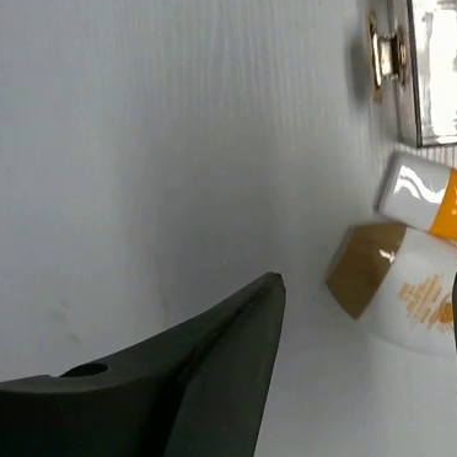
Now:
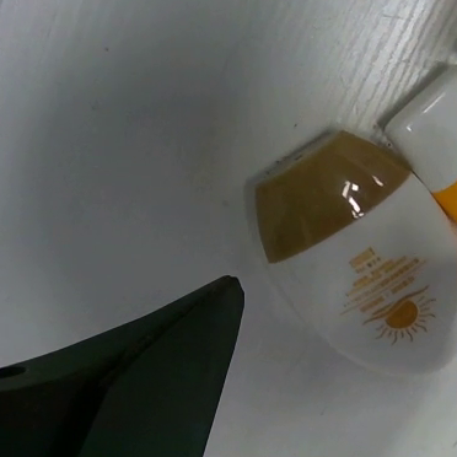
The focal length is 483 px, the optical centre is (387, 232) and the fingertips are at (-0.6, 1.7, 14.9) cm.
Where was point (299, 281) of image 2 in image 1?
[378, 322]
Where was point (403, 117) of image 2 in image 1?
[385, 199]
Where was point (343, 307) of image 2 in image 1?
[410, 325]
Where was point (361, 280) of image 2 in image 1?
[411, 304]
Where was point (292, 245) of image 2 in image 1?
[361, 303]
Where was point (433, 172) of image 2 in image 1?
[419, 220]
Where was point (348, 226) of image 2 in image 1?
[385, 277]
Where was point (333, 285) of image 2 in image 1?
[397, 314]
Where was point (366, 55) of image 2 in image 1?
[348, 176]
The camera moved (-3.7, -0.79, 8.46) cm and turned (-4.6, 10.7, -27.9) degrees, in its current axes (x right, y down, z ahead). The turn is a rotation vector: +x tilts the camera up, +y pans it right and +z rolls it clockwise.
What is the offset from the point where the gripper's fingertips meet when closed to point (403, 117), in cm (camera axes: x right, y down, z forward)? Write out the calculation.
Same point in image 1: (385, 199)
Lens distortion: small
With the camera's turn undone = (385, 199) rotated by (4.6, -10.7, 27.9) degrees = (322, 141)
Disparity in x = 322 - 403 = -81 px
Pixels from centre = 322 - 387 = -65 px
Depth = (focal length * move right - pixels from centre * move ahead) / disparity = (483 * (-3.7) - (-65) * 8.46) / (-81) = (-1787.1 - (-549.9)) / (-81) = -1237.2 / (-81) = 15.3 cm
Right of the camera = (x - centre x) * depth / focal length = (403 - 387) * 15.3 / 483 = 0.5 cm
Down from the camera = (y - centre y) * depth / focal length = (117 - 232) * 15.3 / 483 = -3.6 cm
Offset = (right, down, depth) - fingertips = (0.5, -3.6, 15.3) - (-0.6, 1.7, 14.9) = (1.1, -5.3, 0.4) cm
Between the fingers? no
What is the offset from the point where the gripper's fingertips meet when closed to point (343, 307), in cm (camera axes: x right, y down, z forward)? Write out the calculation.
Same point in image 1: (410, 325)
Lens distortion: small
With the camera's turn undone = (410, 325) rotated by (4.6, -10.7, 27.9) degrees = (286, 266)
Disparity in x = 286 - 343 = -57 px
Pixels from centre = 286 - 387 = -101 px
Depth = (focal length * move right - pixels from centre * move ahead) / disparity = (483 * (-3.7) - (-101) * 8.46) / (-57) = (-1787.1 - (-854.46)) / (-57) = -932.64 / (-57) = 16.4 cm
Right of the camera = (x - centre x) * depth / focal length = (343 - 387) * 16.4 / 483 = -1.5 cm
Down from the camera = (y - centre y) * depth / focal length = (307 - 232) * 16.4 / 483 = 2.5 cm
Offset = (right, down, depth) - fingertips = (-1.5, 2.5, 16.4) - (-0.6, 1.7, 14.9) = (-0.9, 0.8, 1.5) cm
Between the fingers? maybe
